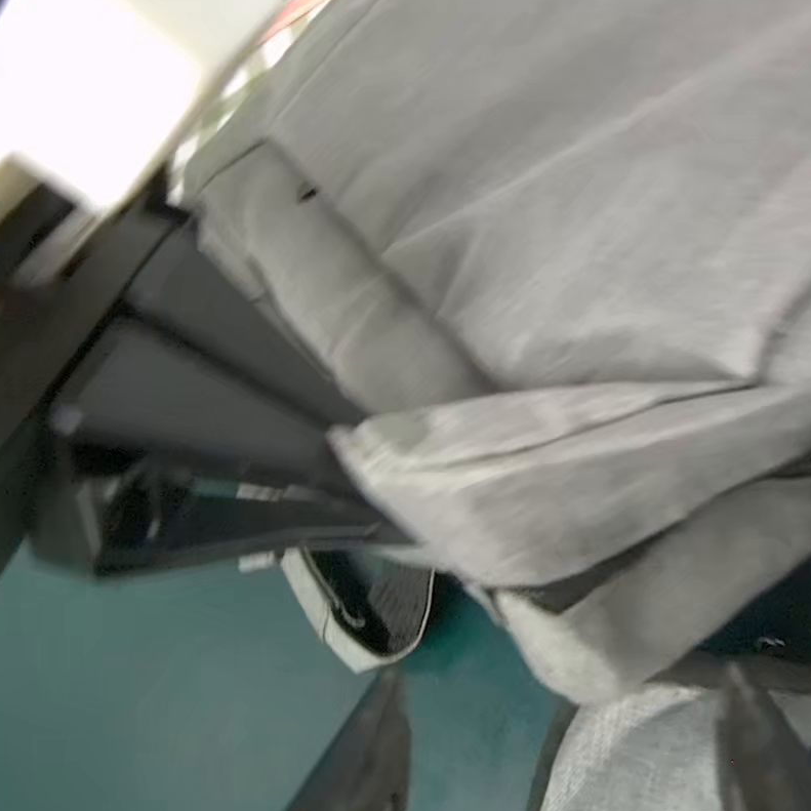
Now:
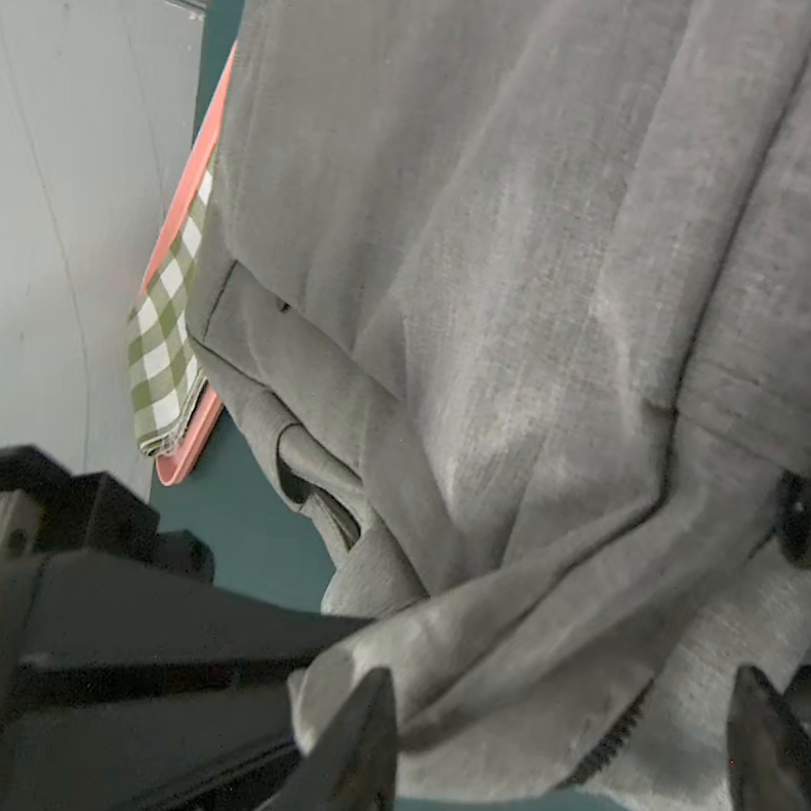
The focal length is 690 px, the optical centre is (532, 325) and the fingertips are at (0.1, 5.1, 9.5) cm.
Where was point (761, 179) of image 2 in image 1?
out of view
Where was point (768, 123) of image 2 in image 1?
out of view
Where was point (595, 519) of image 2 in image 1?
[686, 384]
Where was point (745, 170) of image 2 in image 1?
out of view
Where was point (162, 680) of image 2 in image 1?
[230, 370]
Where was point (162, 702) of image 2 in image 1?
[233, 385]
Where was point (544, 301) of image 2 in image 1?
[663, 247]
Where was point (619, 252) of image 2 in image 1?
[760, 224]
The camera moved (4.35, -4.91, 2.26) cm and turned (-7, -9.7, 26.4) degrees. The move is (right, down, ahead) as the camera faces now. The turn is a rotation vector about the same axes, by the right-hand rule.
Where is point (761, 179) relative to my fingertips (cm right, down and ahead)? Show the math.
Match in image 1: out of view, so can't triangulate
Depth by eye ~ 10.8 cm
Right of the camera ~ 3.6 cm
Down from the camera ~ -2.1 cm
From the fingertips = (right, down, depth) - fingertips = (3.6, -2.1, 10.8) - (0.1, 5.1, 9.5) = (3.5, -7.2, 1.3) cm
Would the fingertips close on that exact spot? no
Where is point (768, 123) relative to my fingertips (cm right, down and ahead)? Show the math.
Match in image 1: out of view, so can't triangulate
Depth by eye ~ 10.7 cm
Right of the camera ~ 3.7 cm
Down from the camera ~ -2.9 cm
From the fingertips = (right, down, depth) - fingertips = (3.7, -2.9, 10.7) - (0.1, 5.1, 9.5) = (3.6, -8.0, 1.2) cm
Would the fingertips close on that exact spot? no
